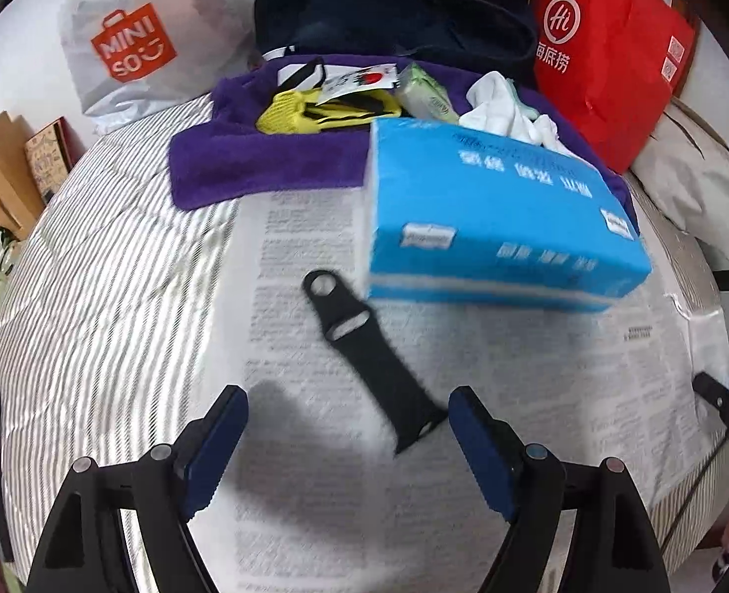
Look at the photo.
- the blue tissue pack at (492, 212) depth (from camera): 11 centimeters.
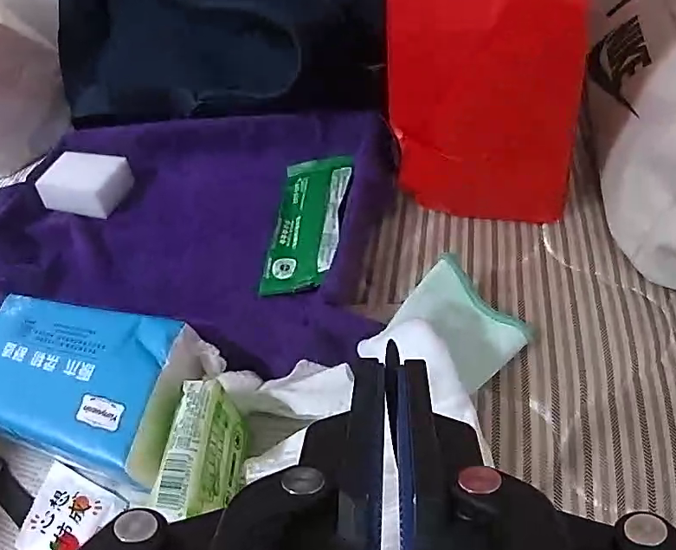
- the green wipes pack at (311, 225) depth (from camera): 36 centimeters.
